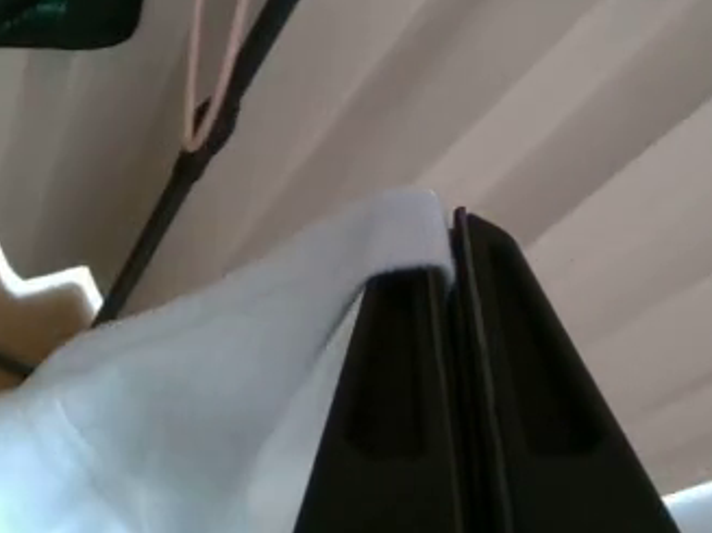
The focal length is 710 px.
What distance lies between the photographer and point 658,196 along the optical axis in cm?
82.3

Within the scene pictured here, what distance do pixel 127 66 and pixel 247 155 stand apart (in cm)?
18.4

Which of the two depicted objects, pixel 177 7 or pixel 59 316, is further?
pixel 59 316

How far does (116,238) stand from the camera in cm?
123.3

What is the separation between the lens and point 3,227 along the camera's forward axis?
1211mm

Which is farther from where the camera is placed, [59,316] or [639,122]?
[59,316]

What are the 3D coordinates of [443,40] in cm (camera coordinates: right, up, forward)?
(9.3, 24.9, 77.8)

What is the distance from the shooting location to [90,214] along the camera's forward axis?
3.820 feet

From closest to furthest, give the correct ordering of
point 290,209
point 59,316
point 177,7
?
point 177,7, point 290,209, point 59,316

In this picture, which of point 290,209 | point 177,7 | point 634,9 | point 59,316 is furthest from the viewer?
point 59,316

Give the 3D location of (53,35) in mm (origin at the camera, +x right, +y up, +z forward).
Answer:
(-315, 240, 749)

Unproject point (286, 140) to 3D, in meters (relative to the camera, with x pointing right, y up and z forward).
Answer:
(-0.093, 0.166, 0.937)

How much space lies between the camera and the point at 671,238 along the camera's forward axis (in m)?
0.860

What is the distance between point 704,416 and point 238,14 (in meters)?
0.899

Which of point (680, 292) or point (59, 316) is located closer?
point (680, 292)

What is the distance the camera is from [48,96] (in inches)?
37.04

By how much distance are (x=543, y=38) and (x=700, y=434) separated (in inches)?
28.93

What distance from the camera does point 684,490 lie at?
48.26 inches

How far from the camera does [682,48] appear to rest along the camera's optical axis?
2.287ft

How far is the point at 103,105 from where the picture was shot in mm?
959

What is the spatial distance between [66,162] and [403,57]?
1.735ft

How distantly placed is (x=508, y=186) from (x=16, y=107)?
2.221 ft

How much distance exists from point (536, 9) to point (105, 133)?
61.3 centimetres
